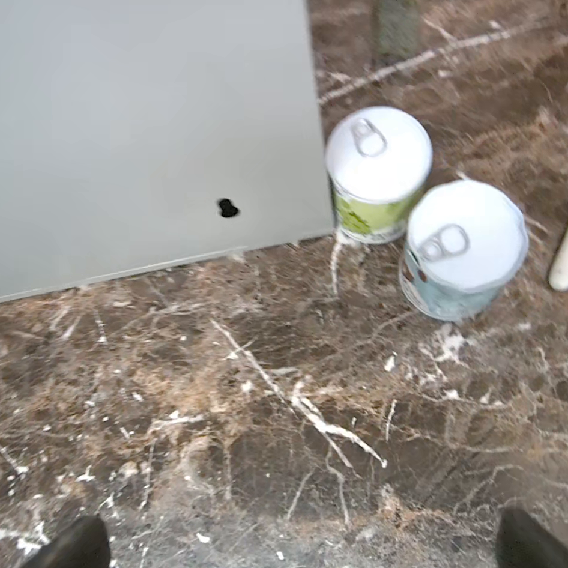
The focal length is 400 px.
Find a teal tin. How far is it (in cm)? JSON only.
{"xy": [468, 241], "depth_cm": 26.4}
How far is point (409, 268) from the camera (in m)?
0.286
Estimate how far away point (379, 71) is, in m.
0.389
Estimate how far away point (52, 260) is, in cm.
31.9
